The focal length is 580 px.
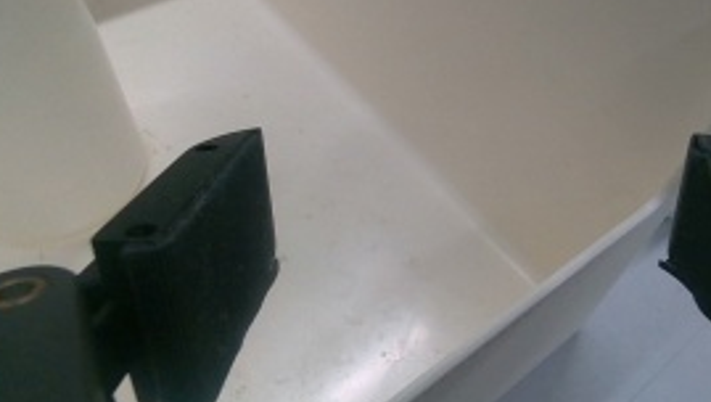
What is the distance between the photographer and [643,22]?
12.5 centimetres

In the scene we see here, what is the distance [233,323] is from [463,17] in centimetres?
12.9

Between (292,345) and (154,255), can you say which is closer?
(154,255)

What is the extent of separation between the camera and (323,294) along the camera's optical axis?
0.212 m

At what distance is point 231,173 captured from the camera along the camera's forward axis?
95mm

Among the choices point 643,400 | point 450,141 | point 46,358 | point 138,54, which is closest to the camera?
point 46,358

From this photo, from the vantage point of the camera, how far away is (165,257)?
77 millimetres

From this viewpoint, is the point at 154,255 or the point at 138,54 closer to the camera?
the point at 154,255

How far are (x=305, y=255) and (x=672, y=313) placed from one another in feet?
0.470

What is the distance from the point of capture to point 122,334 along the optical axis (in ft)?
0.264

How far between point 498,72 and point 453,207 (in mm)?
70

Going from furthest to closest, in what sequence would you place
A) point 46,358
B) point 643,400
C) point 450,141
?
point 450,141 → point 643,400 → point 46,358

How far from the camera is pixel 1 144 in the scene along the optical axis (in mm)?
183

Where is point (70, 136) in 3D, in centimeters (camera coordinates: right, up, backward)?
(-9.0, 2.0, -19.7)

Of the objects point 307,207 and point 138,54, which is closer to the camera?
point 307,207

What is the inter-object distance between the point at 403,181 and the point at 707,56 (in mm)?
142

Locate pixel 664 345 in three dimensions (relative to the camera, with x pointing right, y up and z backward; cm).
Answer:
(11.5, -5.4, -19.8)

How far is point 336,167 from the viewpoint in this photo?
24.8cm

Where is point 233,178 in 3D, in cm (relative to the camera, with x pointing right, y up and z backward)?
(-1.9, 0.4, -9.6)

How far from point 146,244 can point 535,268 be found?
0.163m

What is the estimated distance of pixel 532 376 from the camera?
19.1 centimetres

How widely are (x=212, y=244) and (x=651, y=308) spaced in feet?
0.602

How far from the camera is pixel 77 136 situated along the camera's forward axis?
200mm
